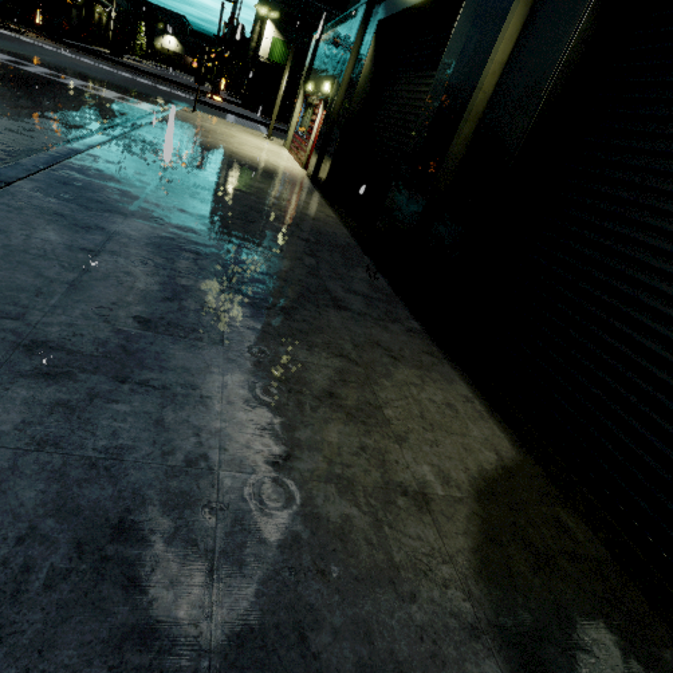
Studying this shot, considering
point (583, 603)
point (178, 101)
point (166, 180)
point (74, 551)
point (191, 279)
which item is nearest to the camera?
point (74, 551)

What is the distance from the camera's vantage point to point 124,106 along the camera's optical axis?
15.5 meters

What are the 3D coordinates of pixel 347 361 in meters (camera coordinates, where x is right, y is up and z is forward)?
(0.09, -0.21, 3.87)

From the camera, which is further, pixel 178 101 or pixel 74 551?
pixel 178 101

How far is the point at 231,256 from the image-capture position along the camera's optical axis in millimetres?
5078

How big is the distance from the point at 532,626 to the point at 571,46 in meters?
4.96

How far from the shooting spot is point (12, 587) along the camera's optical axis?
1539mm

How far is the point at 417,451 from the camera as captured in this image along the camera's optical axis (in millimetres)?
3101

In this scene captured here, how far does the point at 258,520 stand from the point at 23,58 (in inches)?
1003

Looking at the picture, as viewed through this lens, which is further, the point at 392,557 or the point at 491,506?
the point at 491,506

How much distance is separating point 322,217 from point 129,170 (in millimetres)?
3734

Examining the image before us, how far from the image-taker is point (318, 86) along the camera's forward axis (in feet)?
52.8

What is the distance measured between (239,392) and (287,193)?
7.87 m

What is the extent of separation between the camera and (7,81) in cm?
1182

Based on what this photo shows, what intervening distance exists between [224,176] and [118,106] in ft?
31.3

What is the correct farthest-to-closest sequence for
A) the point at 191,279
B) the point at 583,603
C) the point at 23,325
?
the point at 191,279
the point at 23,325
the point at 583,603

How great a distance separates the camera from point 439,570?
230 cm

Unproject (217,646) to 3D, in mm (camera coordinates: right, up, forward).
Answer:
(-441, -1136, 1637)

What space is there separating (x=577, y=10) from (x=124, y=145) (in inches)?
315

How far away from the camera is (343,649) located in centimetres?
180

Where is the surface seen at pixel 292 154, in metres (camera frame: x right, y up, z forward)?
(-1.94, 8.03, 18.33)

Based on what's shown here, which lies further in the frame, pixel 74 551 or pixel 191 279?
pixel 191 279

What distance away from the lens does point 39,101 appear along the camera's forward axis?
10.8 metres
